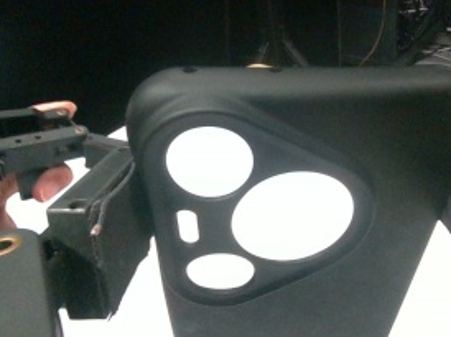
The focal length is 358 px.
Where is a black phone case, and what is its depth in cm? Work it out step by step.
Location: (302, 206)
Edges: (149, 202), (447, 200)
Apparent size = sqrt((447 - 149)^2 + (202 - 200)^2) = 298 px
Real size ≈ 6.9 cm
Distance = focal length * real size / apparent size = 358 * 6.9 / 298 = 8.3 cm
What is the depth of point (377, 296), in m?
0.10
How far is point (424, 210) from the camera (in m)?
0.08
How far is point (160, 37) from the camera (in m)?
1.24
